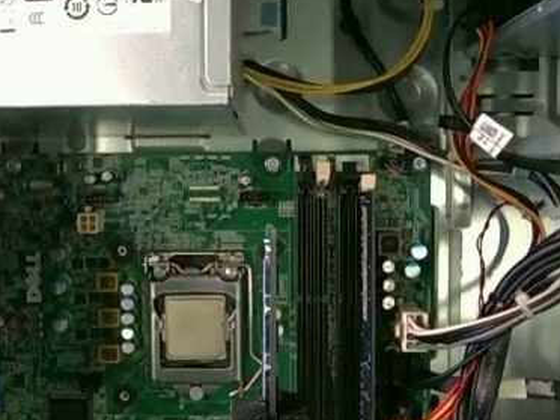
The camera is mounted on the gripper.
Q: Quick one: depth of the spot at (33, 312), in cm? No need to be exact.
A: About 30 cm
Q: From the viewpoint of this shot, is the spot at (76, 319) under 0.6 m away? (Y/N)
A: Y
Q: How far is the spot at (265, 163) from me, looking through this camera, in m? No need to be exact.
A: About 0.30 m
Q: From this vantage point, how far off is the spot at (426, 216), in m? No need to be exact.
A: About 0.30 m
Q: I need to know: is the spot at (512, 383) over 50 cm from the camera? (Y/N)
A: N
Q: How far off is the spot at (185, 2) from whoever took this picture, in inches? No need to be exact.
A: About 6 in
